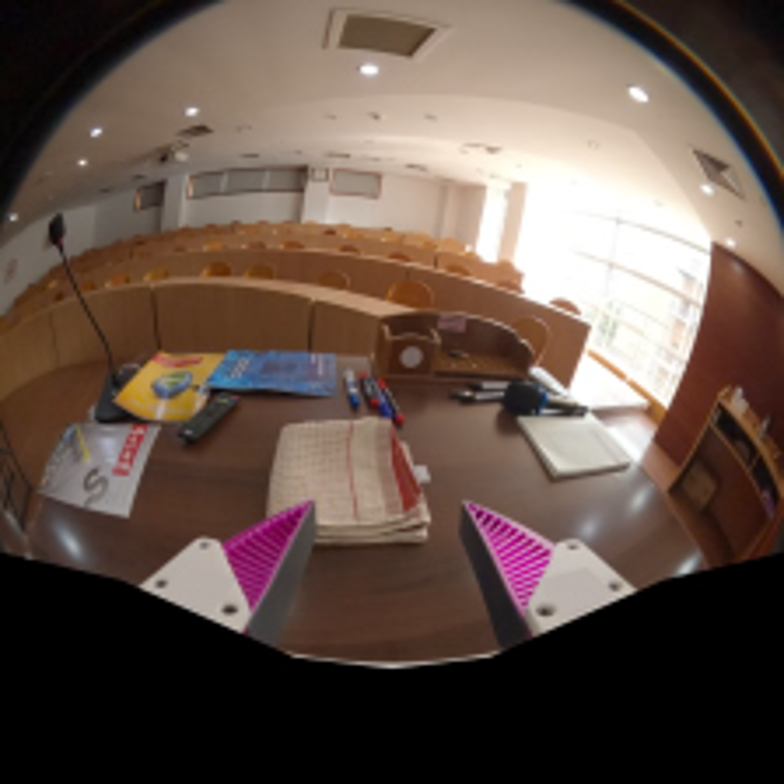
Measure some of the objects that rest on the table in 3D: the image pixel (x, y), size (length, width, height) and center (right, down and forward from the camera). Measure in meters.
1. folded beige cloth: [358, 477], [0.192, 0.170, 0.057], [-0.062, 0.113, 0.388] m

